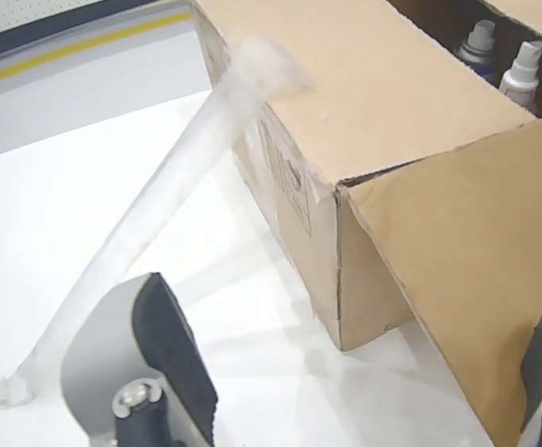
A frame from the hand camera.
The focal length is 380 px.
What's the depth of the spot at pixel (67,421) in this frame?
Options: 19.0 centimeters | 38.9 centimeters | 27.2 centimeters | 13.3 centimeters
27.2 centimeters
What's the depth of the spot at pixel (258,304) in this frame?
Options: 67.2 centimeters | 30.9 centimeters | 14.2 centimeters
30.9 centimeters
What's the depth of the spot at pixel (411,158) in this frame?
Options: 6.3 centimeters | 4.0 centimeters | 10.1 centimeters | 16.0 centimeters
16.0 centimeters
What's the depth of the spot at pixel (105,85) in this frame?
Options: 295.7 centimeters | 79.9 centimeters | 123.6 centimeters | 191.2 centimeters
191.2 centimeters
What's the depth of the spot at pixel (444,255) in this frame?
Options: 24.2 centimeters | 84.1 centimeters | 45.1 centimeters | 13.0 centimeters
13.0 centimeters
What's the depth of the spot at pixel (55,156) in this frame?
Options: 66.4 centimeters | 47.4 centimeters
47.4 centimeters
